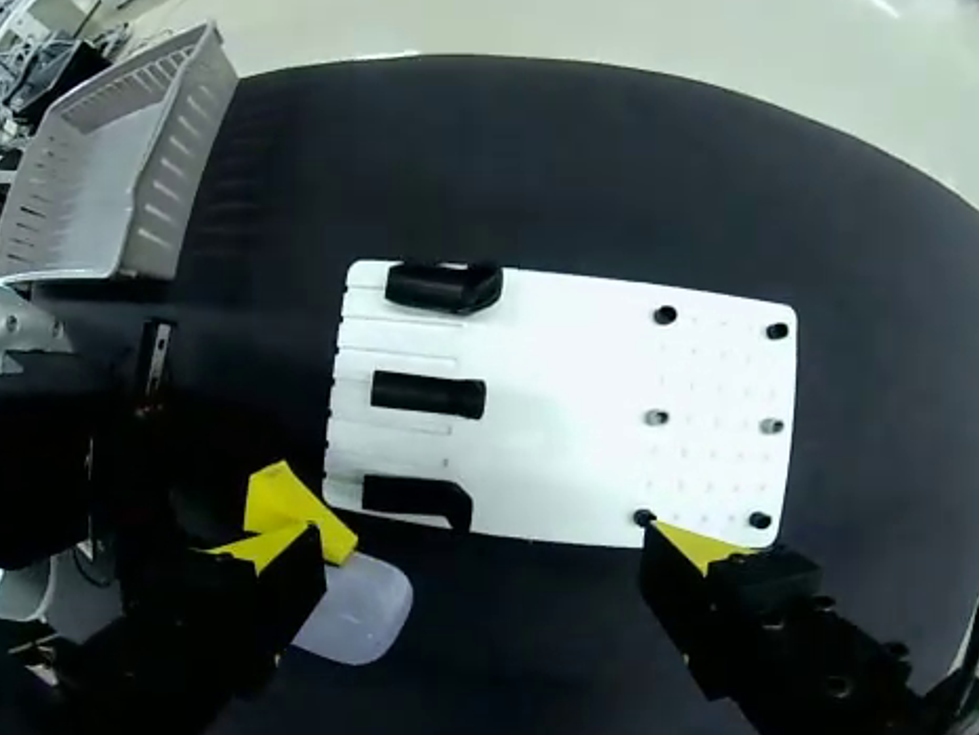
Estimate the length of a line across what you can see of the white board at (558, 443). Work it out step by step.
Physical span ≈ 15.6 cm
Edges: (549, 539), (575, 277)
Apparent span = sqrt((575 - 549)^2 + (539 - 277)^2) = 263 px
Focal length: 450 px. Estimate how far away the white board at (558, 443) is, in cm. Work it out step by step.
Depth = focal length * physical span / apparent span = 450 * 15.6 / 263 = 26.7 cm
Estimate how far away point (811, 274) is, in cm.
25.1
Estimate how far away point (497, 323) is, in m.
0.260
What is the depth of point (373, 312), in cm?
26.6
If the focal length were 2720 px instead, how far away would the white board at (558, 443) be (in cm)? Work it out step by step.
Depth = focal length * physical span / apparent span = 2720 * 15.6 / 263 = 161.3 cm
